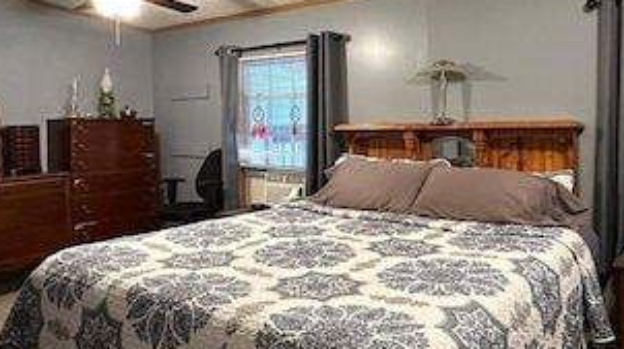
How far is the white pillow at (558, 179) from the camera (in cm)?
296.9
